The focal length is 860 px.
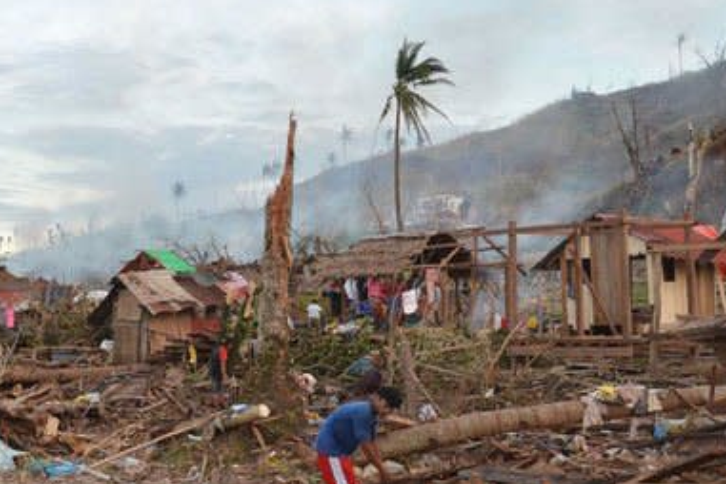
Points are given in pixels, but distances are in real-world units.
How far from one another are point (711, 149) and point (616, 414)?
95.6 feet

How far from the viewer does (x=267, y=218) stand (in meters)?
12.4

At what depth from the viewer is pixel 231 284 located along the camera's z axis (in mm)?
25624

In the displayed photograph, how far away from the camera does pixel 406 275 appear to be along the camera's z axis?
20.7 metres

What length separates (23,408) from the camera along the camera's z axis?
46.8 feet

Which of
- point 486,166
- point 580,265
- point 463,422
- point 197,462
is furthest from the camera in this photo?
point 486,166

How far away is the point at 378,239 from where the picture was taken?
22.5m

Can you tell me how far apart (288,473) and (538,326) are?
30.3 feet

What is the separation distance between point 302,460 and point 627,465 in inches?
194

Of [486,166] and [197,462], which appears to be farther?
[486,166]

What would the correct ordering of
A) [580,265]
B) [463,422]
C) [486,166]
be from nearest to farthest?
1. [463,422]
2. [580,265]
3. [486,166]

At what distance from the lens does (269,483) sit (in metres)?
11.4

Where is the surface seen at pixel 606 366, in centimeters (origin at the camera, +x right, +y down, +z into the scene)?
(452, 236, 1637)

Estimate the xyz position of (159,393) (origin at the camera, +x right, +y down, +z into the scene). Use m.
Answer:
(-3.97, 2.95, 16.32)

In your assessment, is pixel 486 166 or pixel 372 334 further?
pixel 486 166

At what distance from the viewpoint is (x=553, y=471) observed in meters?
7.97

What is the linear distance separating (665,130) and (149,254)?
134ft

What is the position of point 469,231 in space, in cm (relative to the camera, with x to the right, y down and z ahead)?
(219, -18, 1837)

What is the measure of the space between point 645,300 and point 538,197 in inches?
1357

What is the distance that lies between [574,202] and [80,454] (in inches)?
1731

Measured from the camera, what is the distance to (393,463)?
9.50 meters

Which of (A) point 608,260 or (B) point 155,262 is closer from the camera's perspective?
(A) point 608,260

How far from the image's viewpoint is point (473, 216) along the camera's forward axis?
5702 centimetres
